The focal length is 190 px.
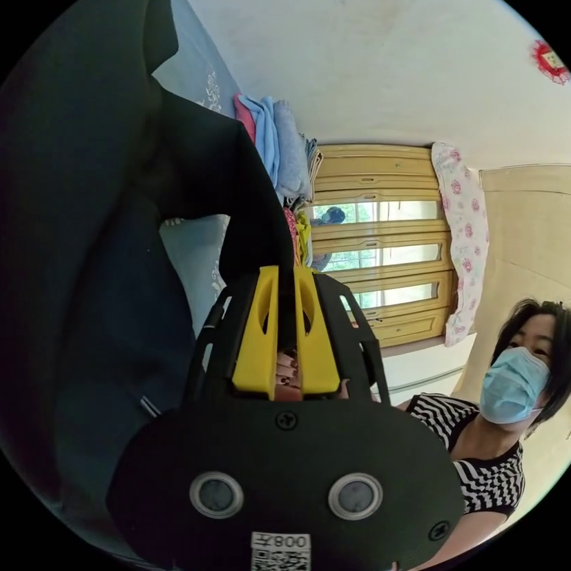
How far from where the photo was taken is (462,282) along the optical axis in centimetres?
165.9

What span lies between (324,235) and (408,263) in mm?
978

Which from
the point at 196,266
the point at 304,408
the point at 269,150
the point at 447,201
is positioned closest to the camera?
the point at 304,408

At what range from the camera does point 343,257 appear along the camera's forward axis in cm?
194.5

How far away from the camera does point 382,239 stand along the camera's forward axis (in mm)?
1823

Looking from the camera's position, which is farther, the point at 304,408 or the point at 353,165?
the point at 353,165

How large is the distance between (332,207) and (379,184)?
53.1cm

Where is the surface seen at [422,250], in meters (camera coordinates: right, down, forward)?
(1.495, -0.370, 1.792)

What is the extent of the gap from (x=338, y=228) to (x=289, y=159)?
1301mm

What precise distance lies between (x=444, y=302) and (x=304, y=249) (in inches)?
78.60

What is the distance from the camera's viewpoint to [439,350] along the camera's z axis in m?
2.053

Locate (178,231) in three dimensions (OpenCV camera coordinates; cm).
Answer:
(-20.9, -10.3, 33.6)

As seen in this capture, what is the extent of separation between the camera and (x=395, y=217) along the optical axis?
172.8 centimetres

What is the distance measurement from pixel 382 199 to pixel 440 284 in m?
1.226

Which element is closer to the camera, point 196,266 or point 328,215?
point 196,266

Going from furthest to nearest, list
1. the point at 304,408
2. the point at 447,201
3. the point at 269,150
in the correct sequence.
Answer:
the point at 447,201 → the point at 269,150 → the point at 304,408

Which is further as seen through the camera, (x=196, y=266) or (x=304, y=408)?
(x=196, y=266)

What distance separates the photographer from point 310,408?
5.3cm

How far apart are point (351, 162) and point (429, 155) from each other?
2.974 ft

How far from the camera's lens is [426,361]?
211.1cm

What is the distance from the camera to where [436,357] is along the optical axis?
2087 millimetres

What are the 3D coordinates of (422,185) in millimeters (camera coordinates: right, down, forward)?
(1413, -1011, 1530)

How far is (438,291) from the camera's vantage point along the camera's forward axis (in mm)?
1883
